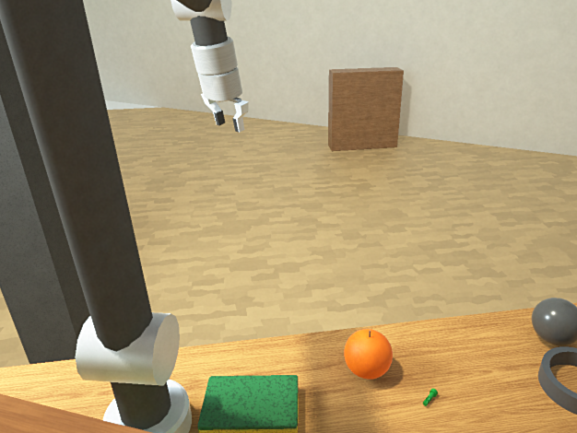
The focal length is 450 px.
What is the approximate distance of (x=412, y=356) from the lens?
62.6cm

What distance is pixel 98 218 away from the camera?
14.93 inches

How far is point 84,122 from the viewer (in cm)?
34.3

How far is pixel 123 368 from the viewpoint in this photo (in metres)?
0.449

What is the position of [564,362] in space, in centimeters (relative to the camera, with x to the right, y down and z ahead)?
(37.8, 20.0, 60.0)

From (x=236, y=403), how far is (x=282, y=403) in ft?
0.180

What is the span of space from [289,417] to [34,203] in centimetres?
112.4

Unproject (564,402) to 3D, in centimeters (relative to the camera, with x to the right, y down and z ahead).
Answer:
(33.8, 22.7, 53.9)

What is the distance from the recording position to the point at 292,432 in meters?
0.516

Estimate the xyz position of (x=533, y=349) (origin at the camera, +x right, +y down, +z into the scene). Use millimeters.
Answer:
(350, 190, 628)

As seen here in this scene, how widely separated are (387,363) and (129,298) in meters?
0.331

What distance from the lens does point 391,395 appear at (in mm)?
571

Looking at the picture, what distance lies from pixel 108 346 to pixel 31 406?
7.39 inches

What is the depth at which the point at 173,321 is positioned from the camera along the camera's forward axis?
19.45 inches

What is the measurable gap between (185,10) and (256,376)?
0.553 metres

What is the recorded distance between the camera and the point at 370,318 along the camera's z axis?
68.83 inches

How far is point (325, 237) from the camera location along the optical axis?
7.545 feet
